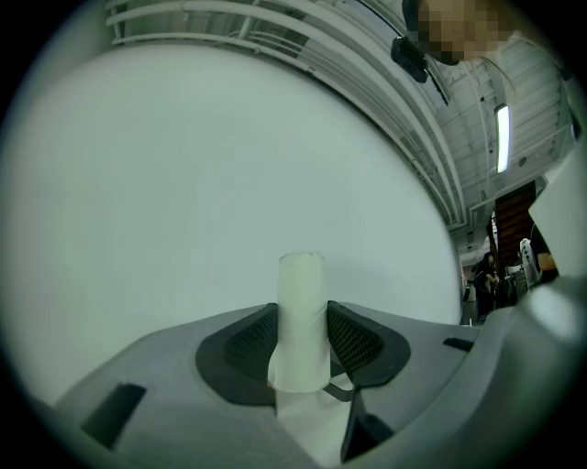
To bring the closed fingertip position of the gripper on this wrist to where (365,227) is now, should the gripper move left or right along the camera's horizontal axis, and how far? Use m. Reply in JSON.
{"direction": "right", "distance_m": 0.252}

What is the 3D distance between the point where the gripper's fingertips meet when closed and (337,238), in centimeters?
32.6

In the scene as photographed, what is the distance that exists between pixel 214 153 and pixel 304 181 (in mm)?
273

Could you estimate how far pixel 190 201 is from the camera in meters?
0.255

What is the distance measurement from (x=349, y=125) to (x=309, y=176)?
66.9 cm

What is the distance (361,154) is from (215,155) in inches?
28.53

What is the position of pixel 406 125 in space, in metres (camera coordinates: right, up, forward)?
(1.040, 1.028, 0.909)

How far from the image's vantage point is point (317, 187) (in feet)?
1.428

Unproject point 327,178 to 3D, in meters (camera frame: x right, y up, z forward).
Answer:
(0.108, 0.198, 0.470)

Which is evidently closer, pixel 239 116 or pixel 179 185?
pixel 179 185

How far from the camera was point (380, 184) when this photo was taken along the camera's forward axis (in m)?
0.676

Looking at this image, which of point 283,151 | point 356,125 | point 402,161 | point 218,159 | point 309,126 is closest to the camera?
point 218,159

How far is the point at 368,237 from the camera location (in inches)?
19.33

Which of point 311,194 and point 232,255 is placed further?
point 311,194

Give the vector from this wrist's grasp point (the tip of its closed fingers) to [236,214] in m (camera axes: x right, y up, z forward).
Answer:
(-0.148, 0.095, 0.187)

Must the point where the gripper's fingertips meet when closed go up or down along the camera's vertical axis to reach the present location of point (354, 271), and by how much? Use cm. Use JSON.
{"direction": "down", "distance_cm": 7.0}

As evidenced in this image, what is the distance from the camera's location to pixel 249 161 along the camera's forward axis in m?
0.346

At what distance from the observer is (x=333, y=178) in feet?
1.597

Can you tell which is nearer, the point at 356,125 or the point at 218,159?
the point at 218,159

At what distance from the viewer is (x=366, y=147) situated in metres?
0.744

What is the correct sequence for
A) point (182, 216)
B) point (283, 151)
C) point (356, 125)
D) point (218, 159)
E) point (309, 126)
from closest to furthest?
point (182, 216) < point (218, 159) < point (283, 151) < point (309, 126) < point (356, 125)

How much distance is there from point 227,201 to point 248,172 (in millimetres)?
101

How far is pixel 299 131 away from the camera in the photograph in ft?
1.571

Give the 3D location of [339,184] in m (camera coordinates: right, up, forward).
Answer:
(0.158, 0.184, 0.493)

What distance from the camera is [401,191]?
2.733 ft

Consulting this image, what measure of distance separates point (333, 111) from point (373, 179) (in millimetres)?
533

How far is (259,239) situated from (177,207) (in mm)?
196
